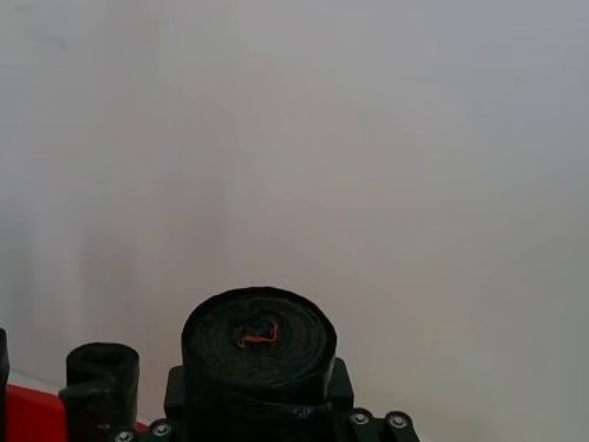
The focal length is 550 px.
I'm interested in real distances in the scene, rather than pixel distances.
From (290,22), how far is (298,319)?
317 millimetres

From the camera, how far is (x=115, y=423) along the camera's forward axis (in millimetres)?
341

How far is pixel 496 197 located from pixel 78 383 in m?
0.317

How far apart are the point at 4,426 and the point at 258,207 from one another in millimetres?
254

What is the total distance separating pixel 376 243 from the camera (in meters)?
0.441

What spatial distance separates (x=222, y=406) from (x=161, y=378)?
0.424m

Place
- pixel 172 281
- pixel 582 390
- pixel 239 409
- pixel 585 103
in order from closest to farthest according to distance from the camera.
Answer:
pixel 239 409 → pixel 585 103 → pixel 582 390 → pixel 172 281

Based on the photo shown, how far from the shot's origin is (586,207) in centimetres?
40.1

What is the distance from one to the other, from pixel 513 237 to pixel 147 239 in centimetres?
30.1

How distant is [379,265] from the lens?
445 millimetres

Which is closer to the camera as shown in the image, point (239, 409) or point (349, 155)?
point (239, 409)

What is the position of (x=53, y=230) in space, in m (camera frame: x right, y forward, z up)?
(-0.231, 0.505, -0.009)

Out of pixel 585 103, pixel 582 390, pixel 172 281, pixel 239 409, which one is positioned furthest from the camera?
pixel 172 281

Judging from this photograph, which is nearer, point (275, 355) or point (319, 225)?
point (275, 355)

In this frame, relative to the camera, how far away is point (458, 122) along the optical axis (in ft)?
1.326

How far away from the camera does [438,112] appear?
40.6cm

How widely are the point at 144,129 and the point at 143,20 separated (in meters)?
0.090

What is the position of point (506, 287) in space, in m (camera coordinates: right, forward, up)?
(0.159, 0.428, -0.050)

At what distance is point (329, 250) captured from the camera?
45.1cm

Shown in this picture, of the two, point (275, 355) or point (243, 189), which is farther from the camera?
point (243, 189)

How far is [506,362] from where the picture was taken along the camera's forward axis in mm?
444

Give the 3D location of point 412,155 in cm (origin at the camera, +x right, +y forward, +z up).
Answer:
(8.7, 41.7, 4.9)

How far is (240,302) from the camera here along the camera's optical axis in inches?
5.91
